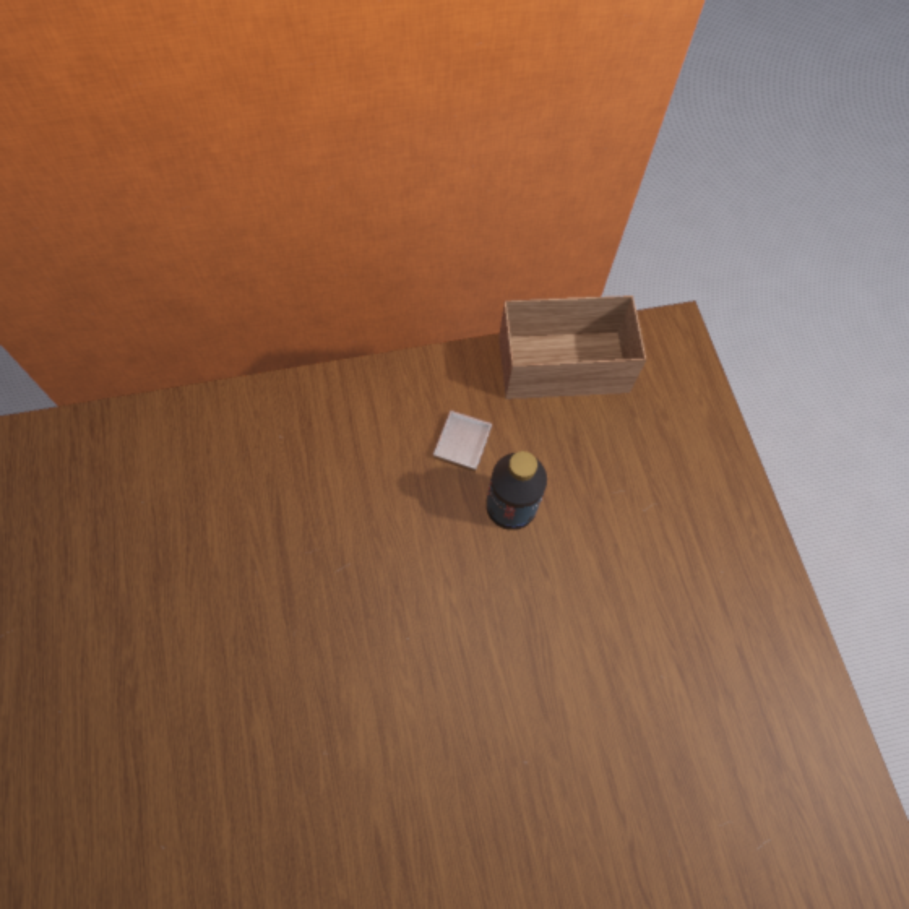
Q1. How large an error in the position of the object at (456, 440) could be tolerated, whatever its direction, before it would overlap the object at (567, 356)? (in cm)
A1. 4.8

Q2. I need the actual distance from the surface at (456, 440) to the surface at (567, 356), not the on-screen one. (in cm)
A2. 20.1

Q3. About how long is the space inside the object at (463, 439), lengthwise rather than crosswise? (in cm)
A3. 6.2

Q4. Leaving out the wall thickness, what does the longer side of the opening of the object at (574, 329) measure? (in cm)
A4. 16.5

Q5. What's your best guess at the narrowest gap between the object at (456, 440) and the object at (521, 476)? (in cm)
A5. 3.2

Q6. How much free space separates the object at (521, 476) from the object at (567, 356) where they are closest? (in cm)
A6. 12.0

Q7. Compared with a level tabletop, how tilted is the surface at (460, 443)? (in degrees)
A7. 0

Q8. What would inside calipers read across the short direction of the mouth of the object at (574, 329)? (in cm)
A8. 9.3

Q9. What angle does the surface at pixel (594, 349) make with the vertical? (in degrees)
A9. 90

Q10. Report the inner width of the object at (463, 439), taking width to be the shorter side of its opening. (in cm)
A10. 5.2

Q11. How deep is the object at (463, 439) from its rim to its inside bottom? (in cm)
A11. 0.9

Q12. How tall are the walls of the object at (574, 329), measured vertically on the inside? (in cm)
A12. 8.4

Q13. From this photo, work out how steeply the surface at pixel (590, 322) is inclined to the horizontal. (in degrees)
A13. 90

